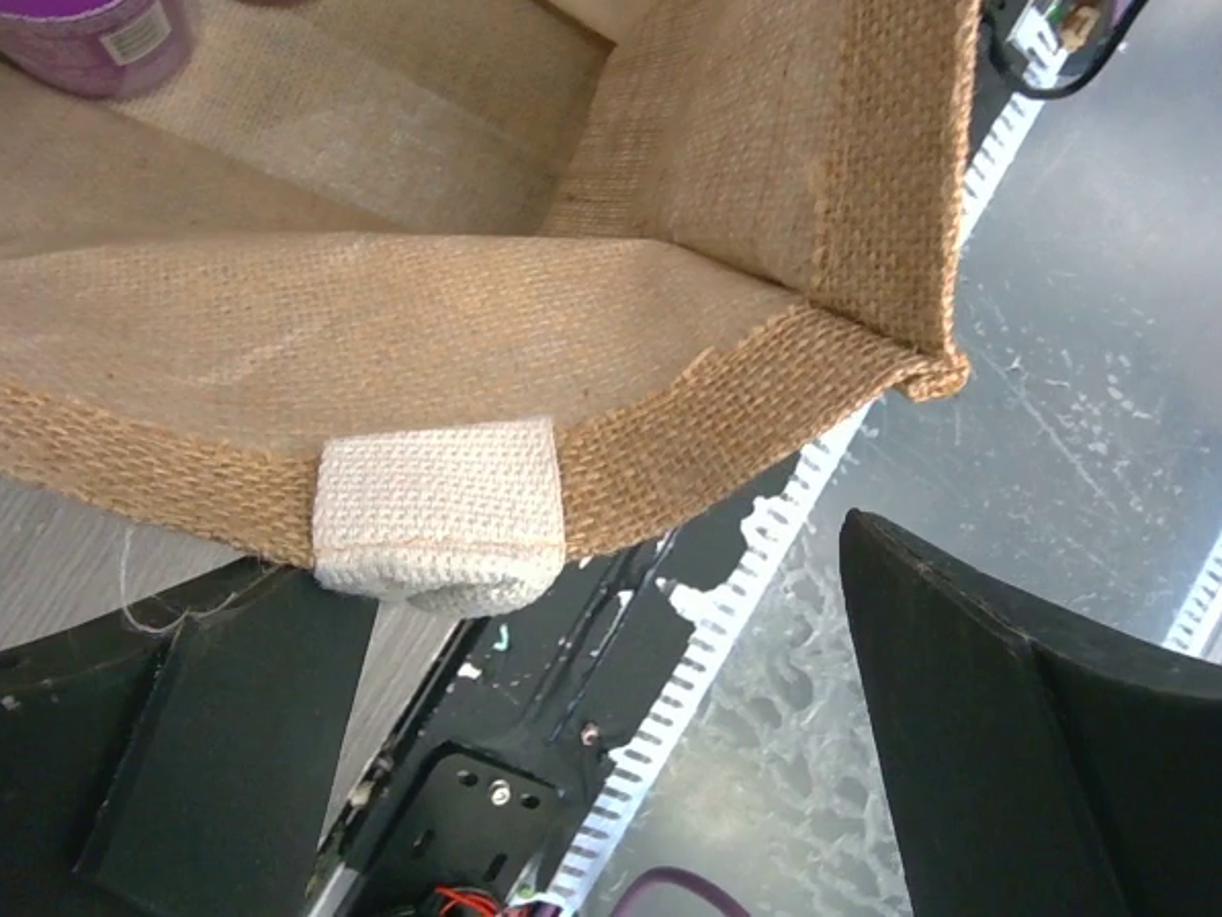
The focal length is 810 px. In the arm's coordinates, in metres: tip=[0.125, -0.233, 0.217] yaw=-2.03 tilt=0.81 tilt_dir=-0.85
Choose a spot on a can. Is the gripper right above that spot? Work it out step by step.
Can: at (84, 11)
Where the gripper would land: (433, 400)
Error right in the picture ~ -0.098 m
Error up in the picture ~ 0.110 m
Picture right, in the arm's axes = (cos(yaw), sin(yaw)) = (cos(-2.03), sin(-2.03)) = (-0.443, -0.896)
Picture up, in the arm's axes = (-sin(yaw), cos(yaw)) = (0.896, -0.443)
Move = error right * picture right + error up * picture up = -0.098 * (-0.443, -0.896) + 0.110 * (0.896, -0.443) = (0.142, 0.039) m
Goal = tip + move = (0.125, -0.233) + (0.142, 0.039) = (0.267, -0.194) m
Length of the move = sqrt(0.142**2 + 0.039**2) = 0.147 m
Lined up (within 0.02 m)? 0.147 >= 0.02, so no
